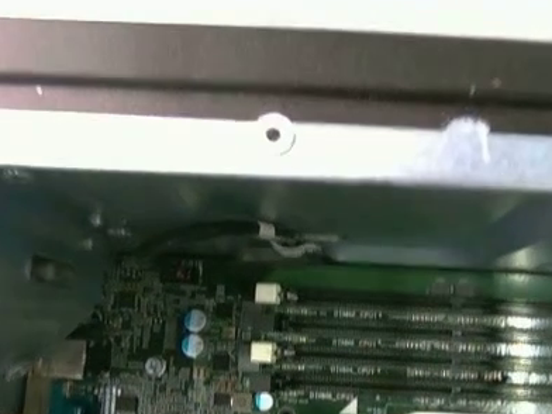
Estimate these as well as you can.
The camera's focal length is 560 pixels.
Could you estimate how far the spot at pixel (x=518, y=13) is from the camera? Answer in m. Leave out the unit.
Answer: 0.255
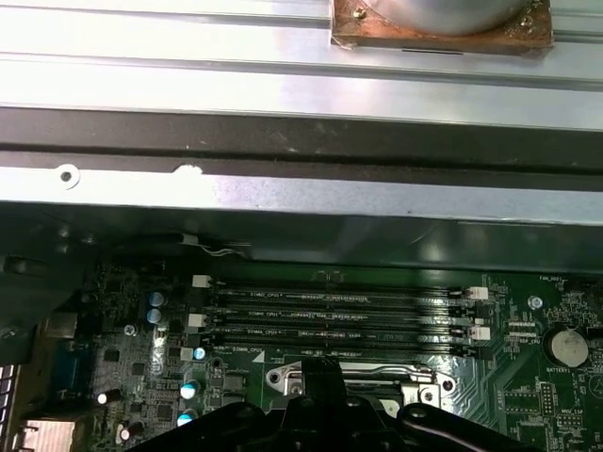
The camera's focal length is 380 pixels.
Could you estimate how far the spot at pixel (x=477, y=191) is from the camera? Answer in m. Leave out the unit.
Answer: 0.070
